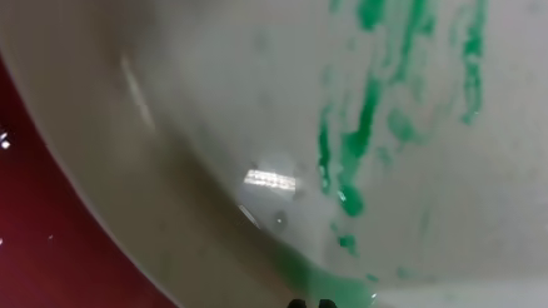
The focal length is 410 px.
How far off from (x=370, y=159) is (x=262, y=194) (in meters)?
0.028

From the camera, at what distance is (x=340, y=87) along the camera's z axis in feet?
0.269

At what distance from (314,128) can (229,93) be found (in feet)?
0.066

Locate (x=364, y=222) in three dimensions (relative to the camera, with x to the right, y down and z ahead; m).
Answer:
(0.021, 0.016, 0.093)

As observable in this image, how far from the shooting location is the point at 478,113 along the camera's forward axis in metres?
0.076

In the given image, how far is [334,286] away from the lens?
0.338ft

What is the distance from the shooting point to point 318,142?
3.48 inches

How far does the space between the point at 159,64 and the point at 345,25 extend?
0.042 m

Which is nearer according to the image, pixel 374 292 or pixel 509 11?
pixel 509 11

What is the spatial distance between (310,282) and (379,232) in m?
0.025

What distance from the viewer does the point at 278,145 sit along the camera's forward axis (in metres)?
0.092

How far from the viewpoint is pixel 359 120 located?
3.29 inches

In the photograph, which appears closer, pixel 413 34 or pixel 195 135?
pixel 413 34

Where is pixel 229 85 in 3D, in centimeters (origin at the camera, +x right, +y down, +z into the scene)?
(-0.9, -1.5, 9.0)

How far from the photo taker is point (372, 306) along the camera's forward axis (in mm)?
101

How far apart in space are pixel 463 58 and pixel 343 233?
0.156 ft

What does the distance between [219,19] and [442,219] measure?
6.5cm

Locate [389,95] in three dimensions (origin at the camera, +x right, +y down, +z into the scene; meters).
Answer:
(0.023, -0.012, 0.080)

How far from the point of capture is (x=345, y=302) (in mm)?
103

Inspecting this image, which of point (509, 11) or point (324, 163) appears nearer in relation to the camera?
point (509, 11)

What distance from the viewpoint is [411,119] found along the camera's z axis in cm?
8.1
